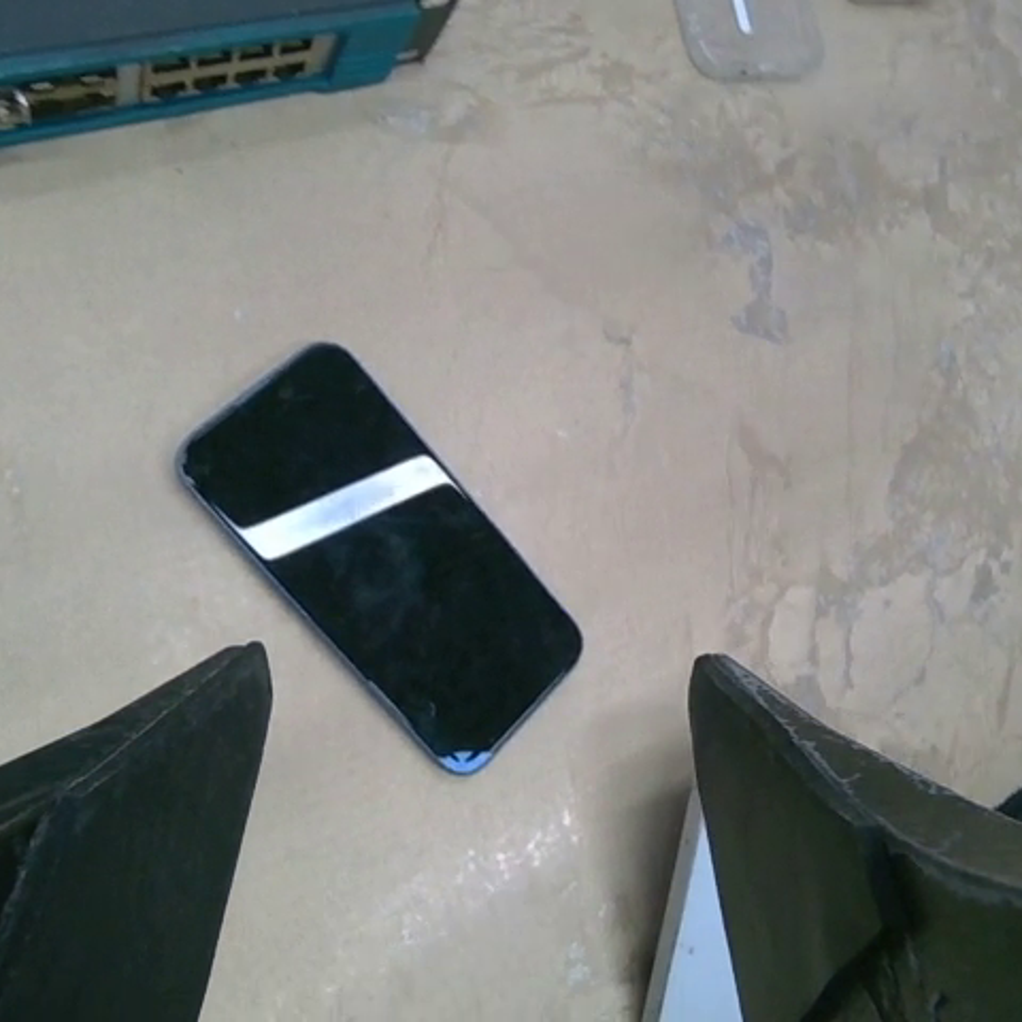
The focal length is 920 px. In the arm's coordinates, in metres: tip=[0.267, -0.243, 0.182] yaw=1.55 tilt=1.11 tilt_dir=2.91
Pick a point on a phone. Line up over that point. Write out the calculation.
Phone: at (314, 473)
Going straight down, the gripper lands at: (290, 696)
Error right in the image ≈ 0.001 m
Error up in the image ≈ 0.072 m
Image right, in the arm's axes = (cos(yaw), sin(yaw)) = (cos(1.55), sin(1.55)) = (0.021, 1.000)
Image up, in the arm's axes = (-sin(yaw), cos(yaw)) = (-1.000, 0.021)
Move = error right × image right + error up × image up = 0.001 × (0.021, 1.000) + 0.072 × (-1.000, 0.021) = (-0.072, 0.003) m
Target = tip + move = (0.267, -0.243) + (-0.072, 0.003) = (0.195, -0.240) m
Distance to move = √((-0.072)² + 0.003²) = 0.072 m
Lined up to begin with (within 0.02 m)? 0.072 ≥ 0.02, so no
